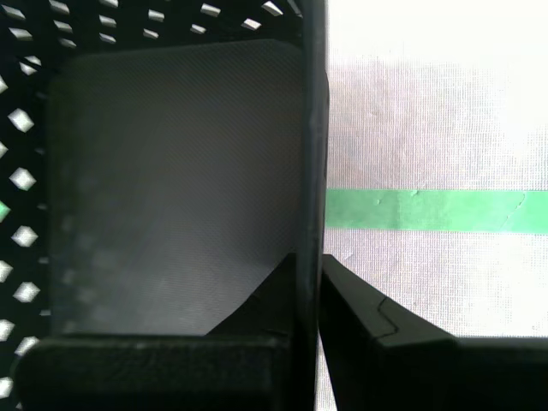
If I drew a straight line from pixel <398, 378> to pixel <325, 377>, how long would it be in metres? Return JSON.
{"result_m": 0.129}
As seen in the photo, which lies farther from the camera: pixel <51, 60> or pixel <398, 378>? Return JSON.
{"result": "pixel <51, 60>"}
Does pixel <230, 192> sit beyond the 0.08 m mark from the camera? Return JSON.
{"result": true}
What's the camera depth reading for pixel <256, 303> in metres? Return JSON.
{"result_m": 0.069}
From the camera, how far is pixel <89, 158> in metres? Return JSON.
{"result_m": 0.174}
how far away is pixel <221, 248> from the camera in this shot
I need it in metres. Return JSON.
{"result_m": 0.161}
